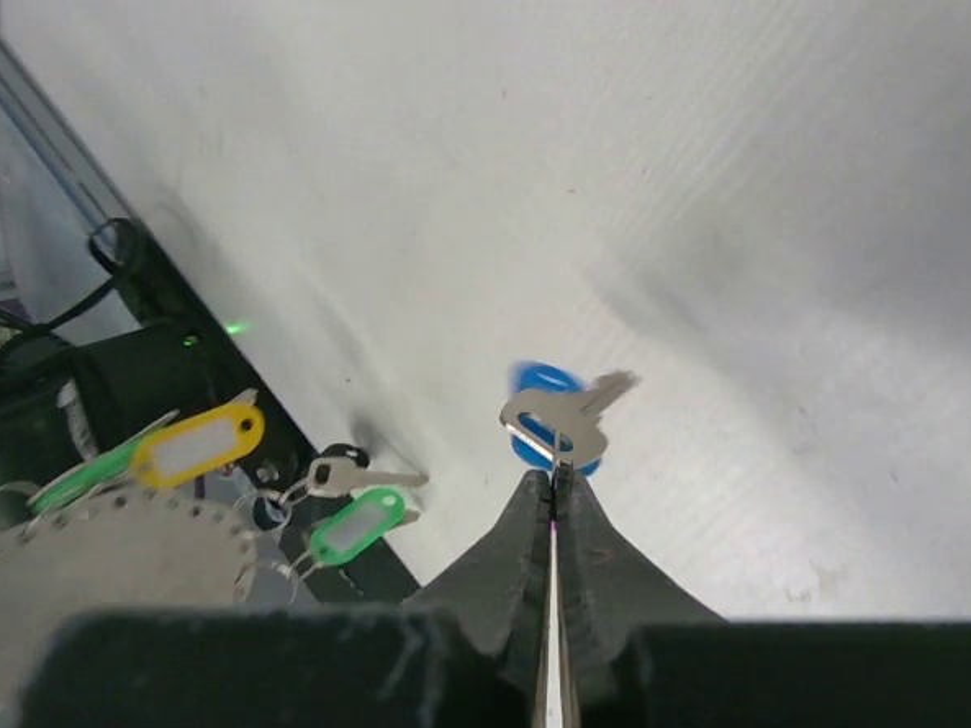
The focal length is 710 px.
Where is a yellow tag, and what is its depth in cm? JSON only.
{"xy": [195, 445], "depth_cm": 28.0}
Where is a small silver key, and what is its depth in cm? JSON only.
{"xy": [336, 478], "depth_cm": 31.9}
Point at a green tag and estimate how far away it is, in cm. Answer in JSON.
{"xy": [354, 527], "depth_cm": 32.3}
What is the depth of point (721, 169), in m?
0.18
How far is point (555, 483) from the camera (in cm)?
13.3
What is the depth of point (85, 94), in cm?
41.0
